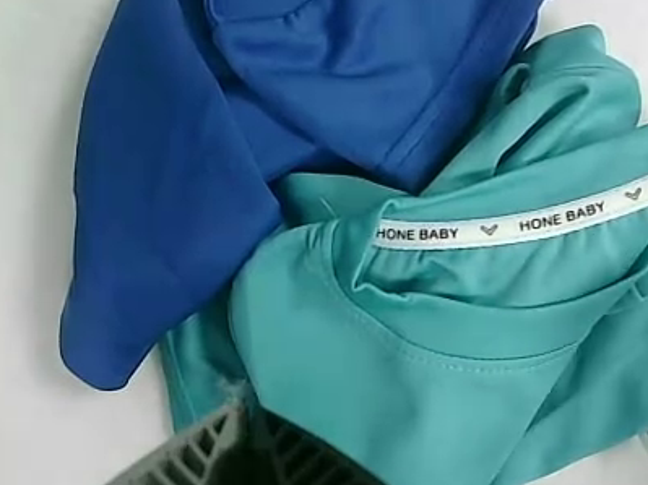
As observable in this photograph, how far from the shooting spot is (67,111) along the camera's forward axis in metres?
0.347

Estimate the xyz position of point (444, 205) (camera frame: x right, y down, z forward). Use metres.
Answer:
(0.041, -0.012, 0.251)

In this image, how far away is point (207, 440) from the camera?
4.56 inches

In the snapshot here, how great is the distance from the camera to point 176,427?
309 millimetres

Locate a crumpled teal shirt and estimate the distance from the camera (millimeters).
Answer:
[502,339], 250 millimeters

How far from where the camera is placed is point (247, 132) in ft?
0.921

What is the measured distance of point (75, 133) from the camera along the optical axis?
13.57 inches

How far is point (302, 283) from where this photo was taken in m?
0.265

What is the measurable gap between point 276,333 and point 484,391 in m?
0.077

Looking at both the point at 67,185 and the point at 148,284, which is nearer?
the point at 148,284

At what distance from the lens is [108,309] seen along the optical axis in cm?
28.2

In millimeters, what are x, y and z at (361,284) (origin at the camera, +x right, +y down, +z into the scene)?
(13, 14, 245)

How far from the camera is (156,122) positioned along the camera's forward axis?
0.938 feet

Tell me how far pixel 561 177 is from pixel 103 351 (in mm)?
182

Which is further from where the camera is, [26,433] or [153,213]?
[26,433]

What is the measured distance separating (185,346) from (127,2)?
14.3 cm

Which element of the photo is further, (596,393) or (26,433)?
(26,433)

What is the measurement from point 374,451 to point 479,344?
0.053 meters

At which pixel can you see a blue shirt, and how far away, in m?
[244,112], 0.281 m
